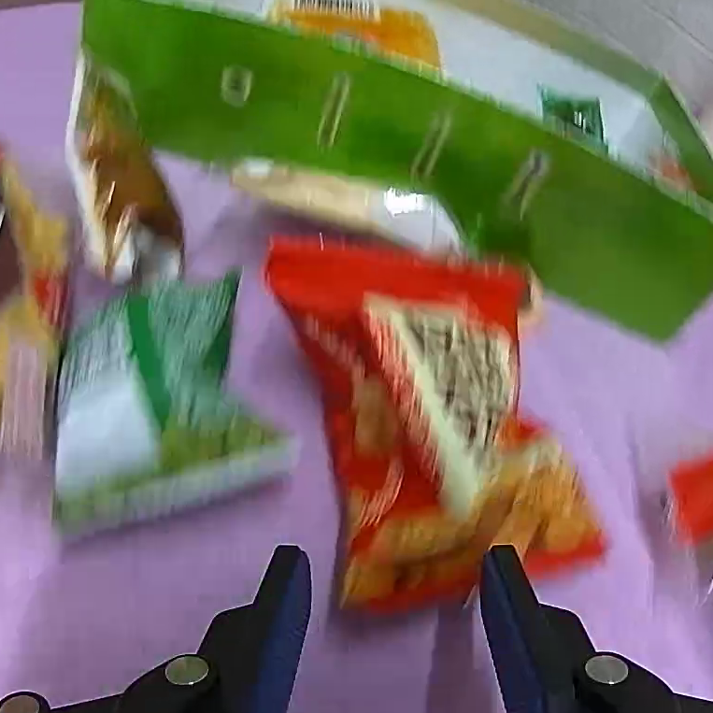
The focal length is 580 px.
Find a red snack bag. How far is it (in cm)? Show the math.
Location: (411, 341)
Opposite edges: (397, 250), (475, 583)
Span in pixels = sqrt((475 - 397)^2 + (583 - 250)^2) = 342 px
Physical span: about 8.4 cm
Depth = focal length * physical span / span in pixels = 580 * 8.4 / 342 = 14.2 cm
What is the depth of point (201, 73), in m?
0.17
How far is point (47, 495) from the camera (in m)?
0.12
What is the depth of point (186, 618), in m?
0.12
